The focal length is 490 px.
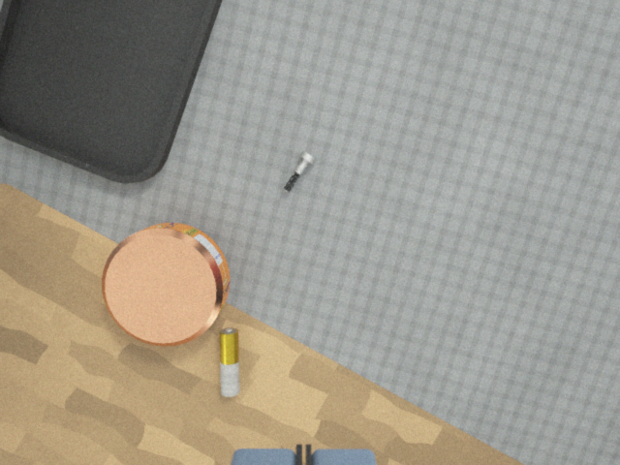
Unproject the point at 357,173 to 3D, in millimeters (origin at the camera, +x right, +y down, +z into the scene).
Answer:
(35, -43, 356)

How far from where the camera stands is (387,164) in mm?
354

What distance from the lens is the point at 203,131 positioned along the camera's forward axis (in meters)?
0.35

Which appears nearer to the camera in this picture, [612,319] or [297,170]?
[297,170]

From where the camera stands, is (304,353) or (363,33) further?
(304,353)

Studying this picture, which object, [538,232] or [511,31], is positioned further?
[538,232]

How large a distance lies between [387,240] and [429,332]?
7.9 centimetres

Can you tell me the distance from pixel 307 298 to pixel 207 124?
148mm

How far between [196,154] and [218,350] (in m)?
0.15

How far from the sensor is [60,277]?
372 mm

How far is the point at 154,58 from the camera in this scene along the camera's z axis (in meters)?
0.34

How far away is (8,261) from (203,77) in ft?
0.67

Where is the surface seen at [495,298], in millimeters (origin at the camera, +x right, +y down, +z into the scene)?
(140, 50, 369)

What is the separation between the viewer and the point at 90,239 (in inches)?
14.45

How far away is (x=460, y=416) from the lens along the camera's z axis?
385mm

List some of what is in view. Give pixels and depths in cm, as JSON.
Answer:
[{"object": "can", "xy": [166, 284], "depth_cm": 33.5}, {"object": "bolt", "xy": [299, 170], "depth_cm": 34.8}, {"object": "battery", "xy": [229, 361], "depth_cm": 36.6}, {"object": "tray", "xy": [101, 78], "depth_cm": 34.5}]

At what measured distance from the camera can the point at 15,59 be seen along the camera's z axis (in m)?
0.34

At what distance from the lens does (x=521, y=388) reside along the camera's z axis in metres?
0.38
